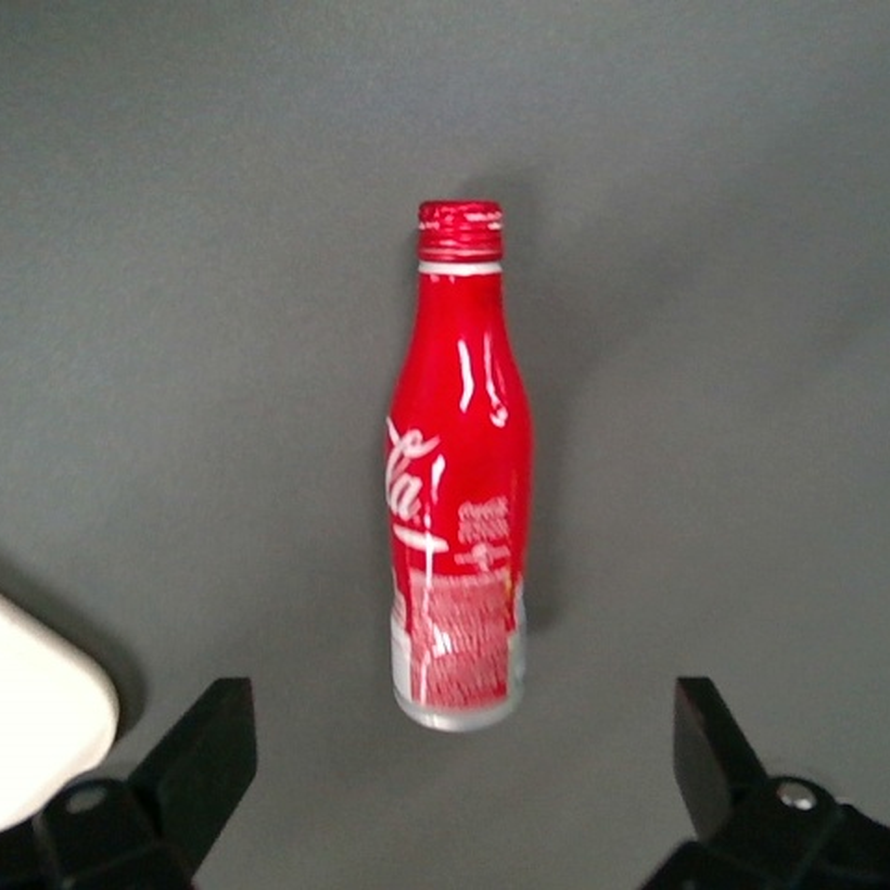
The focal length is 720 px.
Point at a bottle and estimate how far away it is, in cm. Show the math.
Position in the image: (458, 503)
Opposite edges: (458, 201), (458, 731)
Size in the image = 731 - 201 = 530 px
Physical size ≈ 18.4 cm
Depth = focal length · physical size / size in the image = 720 · 18.4 / 530 = 25.0 cm
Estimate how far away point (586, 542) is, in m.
0.300
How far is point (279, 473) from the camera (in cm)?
27.2
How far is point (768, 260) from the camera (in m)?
0.276
